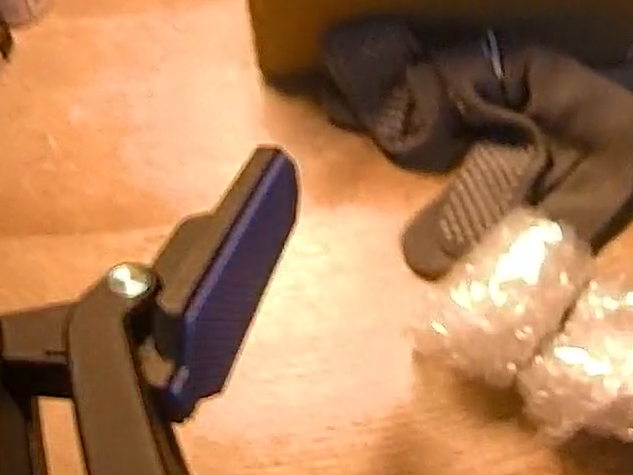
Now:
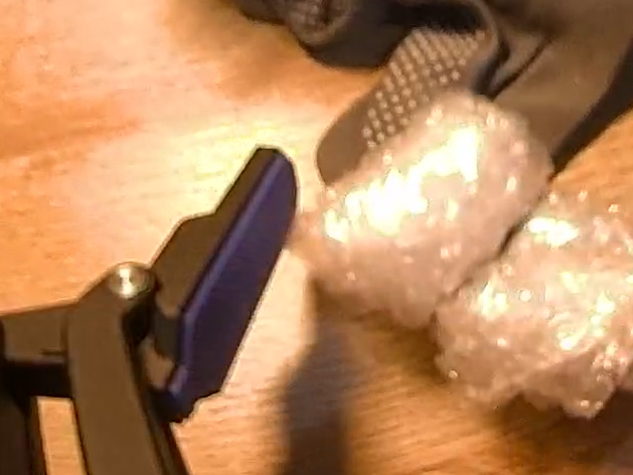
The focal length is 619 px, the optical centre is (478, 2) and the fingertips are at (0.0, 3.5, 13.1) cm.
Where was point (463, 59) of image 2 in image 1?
[519, 169]
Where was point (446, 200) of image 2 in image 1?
[517, 292]
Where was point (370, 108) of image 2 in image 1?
[445, 206]
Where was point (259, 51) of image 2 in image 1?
[347, 156]
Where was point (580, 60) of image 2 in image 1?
[610, 171]
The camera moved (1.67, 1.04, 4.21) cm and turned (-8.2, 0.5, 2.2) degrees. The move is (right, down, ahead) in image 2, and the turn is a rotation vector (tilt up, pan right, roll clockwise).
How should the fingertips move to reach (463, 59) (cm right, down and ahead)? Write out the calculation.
In image 1: (519, 169)
Lens distortion: small
Without the rotation = (519, 169) rotated by (8.2, -0.5, -2.2) degrees = (517, 75)
Shift in x = 517 − 463 = 54 px
Pixels from centre = 517 − 478 = 39 px
Depth = (focal length × move right − pixels from centre × move ahead) / shift = (619 × 1.67 − 39 × 4.21) / 54 = (1033.73 − 164.19) / 54 = 869.54 / 54 = 16.1 cm
Right of the camera = (x − centre x) × depth / focal length = (463 − 478) × 16.1 / 619 = -0.4 cm
Down from the camera = (y − centre y) × depth / focal length = (59 − 2) × 16.1 / 619 = 1.5 cm
From the fingertips = (right, down, depth) − fingertips = (-0.4, 1.5, 16.1) − (0.0, 3.5, 13.1) = (-0.4, -2.0, 3.0) cm
Would the fingertips close on that exact spot? no
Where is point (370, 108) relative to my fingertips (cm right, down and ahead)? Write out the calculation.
In image 1: (445, 206)
Lens distortion: small
Without the rotation = (445, 206) rotated by (8.2, -0.5, -2.2) degrees = (447, 113)
Shift in x = 447 − 370 = 77 px
Pixels from centre = 447 − 478 = -31 px
Depth = (focal length × move right − pixels from centre × move ahead) / shift = (619 × 1.67 − (-31) × 4.21) / 77 = (1033.73 − (-130.51)) / 77 = 1164.24 / 77 = 15.1 cm
Right of the camera = (x − centre x) × depth / focal length = (370 − 478) × 15.1 / 619 = -2.6 cm
Down from the camera = (y − centre y) × depth / focal length = (108 − 2) × 15.1 / 619 = 2.6 cm
From the fingertips = (right, down, depth) − fingertips = (-2.6, 2.6, 15.1) − (0.0, 3.5, 13.1) = (-2.6, -0.9, 2.0) cm
Would the fingertips close on that exact spot? no
